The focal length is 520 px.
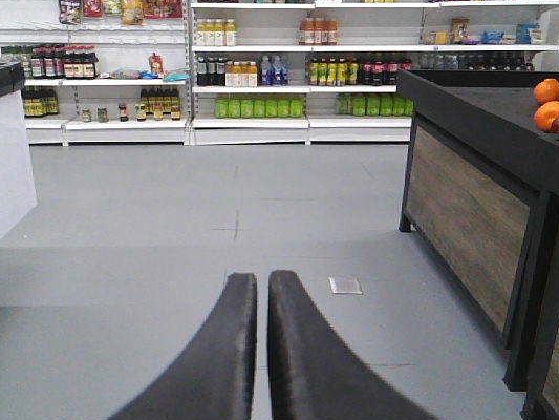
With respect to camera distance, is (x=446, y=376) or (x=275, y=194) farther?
(x=275, y=194)

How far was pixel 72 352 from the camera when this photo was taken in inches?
63.46

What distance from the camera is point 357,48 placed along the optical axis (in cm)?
382.1

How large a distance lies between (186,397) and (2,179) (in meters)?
1.76

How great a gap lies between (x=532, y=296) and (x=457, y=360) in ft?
1.15

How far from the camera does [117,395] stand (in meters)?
1.45

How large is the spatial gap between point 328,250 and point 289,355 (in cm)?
223.8

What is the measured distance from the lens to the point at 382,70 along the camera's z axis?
391.4 centimetres

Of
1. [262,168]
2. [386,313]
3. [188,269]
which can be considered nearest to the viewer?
[386,313]

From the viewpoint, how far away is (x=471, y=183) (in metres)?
1.72

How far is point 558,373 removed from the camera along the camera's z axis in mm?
1254

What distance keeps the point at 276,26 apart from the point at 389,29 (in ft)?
2.91

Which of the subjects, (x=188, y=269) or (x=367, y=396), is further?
(x=188, y=269)

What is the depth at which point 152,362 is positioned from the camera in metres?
1.58

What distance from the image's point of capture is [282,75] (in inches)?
152.81

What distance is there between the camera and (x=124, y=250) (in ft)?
7.42

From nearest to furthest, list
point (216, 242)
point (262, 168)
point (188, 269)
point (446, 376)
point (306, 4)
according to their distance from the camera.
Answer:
point (446, 376) → point (188, 269) → point (216, 242) → point (262, 168) → point (306, 4)

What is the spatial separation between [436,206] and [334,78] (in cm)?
212.7

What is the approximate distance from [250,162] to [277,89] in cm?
69.5

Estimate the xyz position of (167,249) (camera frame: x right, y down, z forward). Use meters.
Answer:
(-0.496, 0.173, 2.282)

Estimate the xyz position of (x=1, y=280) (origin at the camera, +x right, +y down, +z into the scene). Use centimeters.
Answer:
(-107.9, 27.5, 200.6)

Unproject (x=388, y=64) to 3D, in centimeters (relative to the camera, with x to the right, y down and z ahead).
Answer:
(82.4, -110.5, 392.6)

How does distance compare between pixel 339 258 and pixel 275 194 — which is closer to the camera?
pixel 339 258
